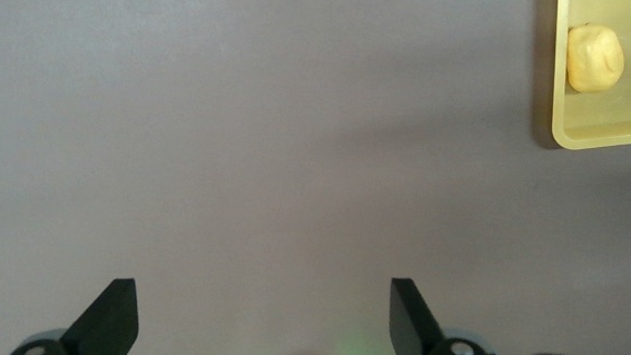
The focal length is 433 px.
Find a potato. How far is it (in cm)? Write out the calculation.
Pixel: (594, 58)
Opposite edges: (595, 25), (595, 91)
Apparent span = 91 − 25 = 66 px
True span ≈ 8.4 cm
Depth = focal length × true span ÷ apparent span = 433 × 8.4 ÷ 66 = 55.1 cm
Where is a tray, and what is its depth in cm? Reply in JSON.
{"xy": [562, 38], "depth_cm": 54.6}
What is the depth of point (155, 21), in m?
0.567
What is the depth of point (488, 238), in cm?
62.7
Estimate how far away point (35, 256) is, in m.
0.643
